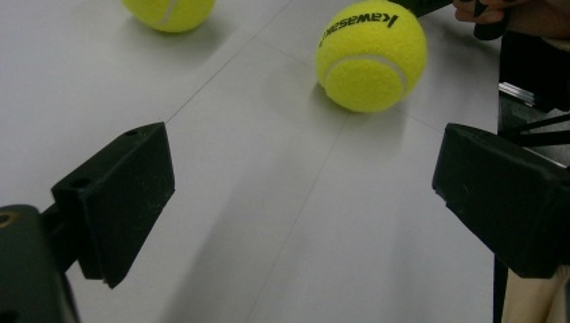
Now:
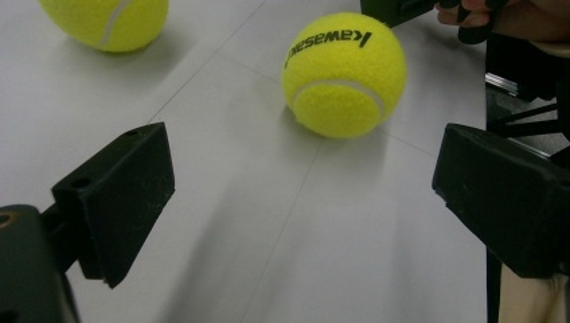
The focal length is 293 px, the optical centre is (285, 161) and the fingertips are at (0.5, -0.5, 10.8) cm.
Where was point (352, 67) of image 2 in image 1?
[381, 44]
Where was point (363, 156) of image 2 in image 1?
[384, 133]
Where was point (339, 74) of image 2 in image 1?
[369, 50]
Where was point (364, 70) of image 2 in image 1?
[391, 47]
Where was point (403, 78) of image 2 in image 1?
[424, 58]
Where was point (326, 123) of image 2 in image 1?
[354, 94]
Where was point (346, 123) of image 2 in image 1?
[372, 95]
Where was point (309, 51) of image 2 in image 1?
[343, 31]
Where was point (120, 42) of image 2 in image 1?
[176, 22]
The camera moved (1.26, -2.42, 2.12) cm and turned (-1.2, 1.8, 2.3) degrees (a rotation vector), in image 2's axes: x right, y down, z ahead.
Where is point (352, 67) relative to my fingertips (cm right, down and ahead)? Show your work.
Match in image 1: (381, 44)
Lens distortion: small
Without the rotation = (381, 44) rotated by (1.2, -1.8, -2.3) degrees = (367, 34)
Disparity in y = 34 - 67 = -33 px
Pixels from centre = 34 - 161 = -127 px
Depth = (focal length * move down - pixels from centre * move ahead) / disparity = (293 * (-2.42) - (-127) * 2.12) / (-33) = (-709.06 - (-269.24)) / (-33) = -439.82 / (-33) = 13.3 cm
Right of the camera = (x - centre x) * depth / focal length = (352 - 285) * 13.3 / 293 = 3.0 cm
Down from the camera = (y - centre y) * depth / focal length = (67 - 161) * 13.3 / 293 = -4.3 cm
From the fingertips = (right, down, depth) - fingertips = (3.0, -4.3, 13.3) - (0.5, -0.5, 10.8) = (2.5, -3.8, 2.5) cm
Between the fingers? no
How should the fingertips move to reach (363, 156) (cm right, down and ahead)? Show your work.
Match in image 1: (384, 133)
Lens distortion: small
Without the rotation = (384, 133) rotated by (1.2, -1.8, -2.3) degrees = (373, 123)
Disparity in y = 123 - 156 = -33 px
Pixels from centre = 123 - 161 = -38 px
Depth = (focal length * move down - pixels from centre * move ahead) / disparity = (293 * (-2.42) - (-38) * 2.12) / (-33) = (-709.06 - (-80.56)) / (-33) = -628.5 / (-33) = 19.0 cm
Right of the camera = (x - centre x) * depth / focal length = (363 - 285) * 19.0 / 293 = 5.1 cm
Down from the camera = (y - centre y) * depth / focal length = (156 - 161) * 19.0 / 293 = -0.3 cm
From the fingertips = (right, down, depth) - fingertips = (5.1, -0.3, 19.0) - (0.5, -0.5, 10.8) = (4.6, 0.2, 8.2) cm
Between the fingers? no
